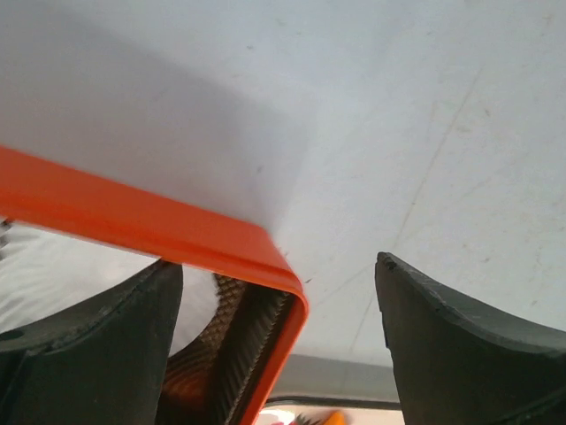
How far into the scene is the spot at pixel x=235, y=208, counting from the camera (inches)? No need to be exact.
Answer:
7 inches.
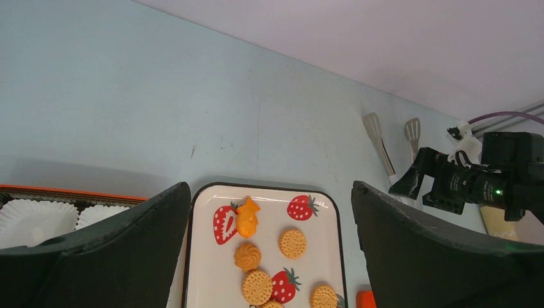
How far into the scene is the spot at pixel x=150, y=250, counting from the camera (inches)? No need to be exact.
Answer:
4 inches.
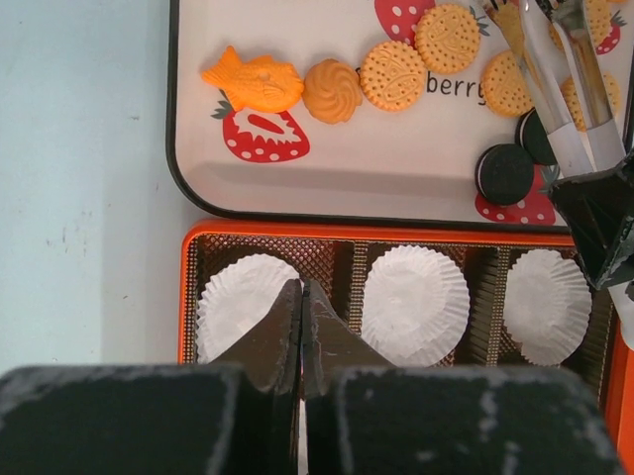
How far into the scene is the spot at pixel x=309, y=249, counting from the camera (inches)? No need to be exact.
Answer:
12 inches.
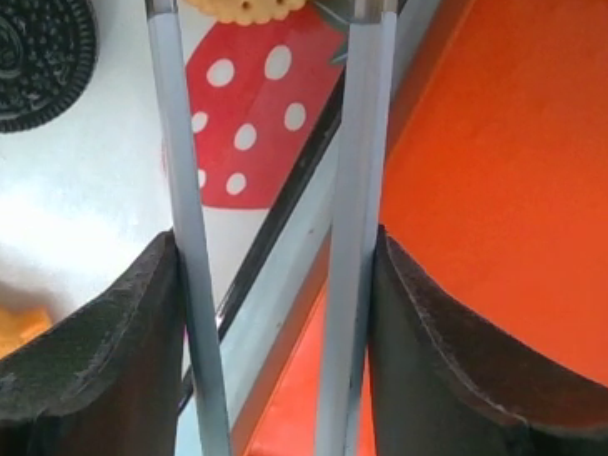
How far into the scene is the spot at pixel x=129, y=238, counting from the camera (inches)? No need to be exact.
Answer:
8 inches.
